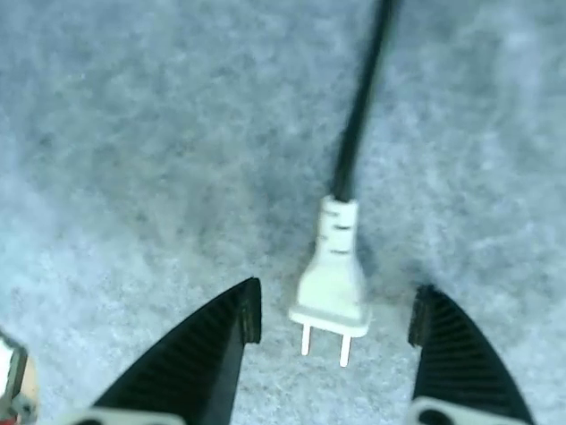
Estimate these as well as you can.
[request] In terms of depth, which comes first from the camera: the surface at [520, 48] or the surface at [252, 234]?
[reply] surface at [520, 48]
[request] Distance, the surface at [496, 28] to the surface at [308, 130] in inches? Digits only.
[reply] 1.7
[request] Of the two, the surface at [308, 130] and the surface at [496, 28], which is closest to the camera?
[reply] surface at [496, 28]
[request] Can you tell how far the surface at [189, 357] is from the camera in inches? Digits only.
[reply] 3.7
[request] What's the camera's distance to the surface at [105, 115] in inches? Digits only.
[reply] 4.6
